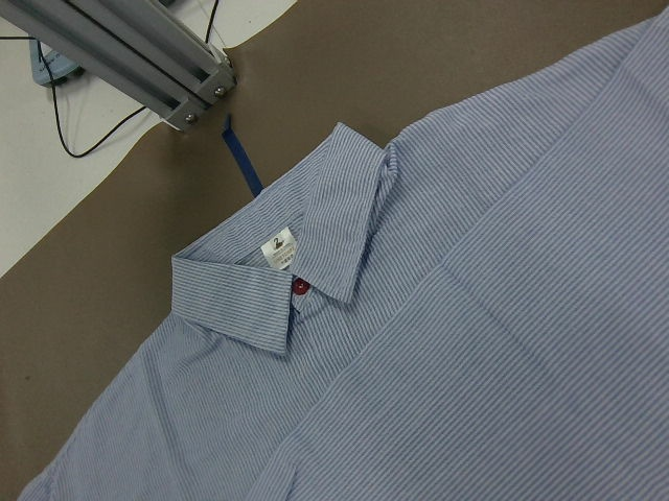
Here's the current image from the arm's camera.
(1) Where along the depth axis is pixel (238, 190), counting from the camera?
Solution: about 0.370 m
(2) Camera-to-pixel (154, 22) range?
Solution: about 0.315 m
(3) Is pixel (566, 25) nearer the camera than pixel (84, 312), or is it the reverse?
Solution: pixel (566, 25)
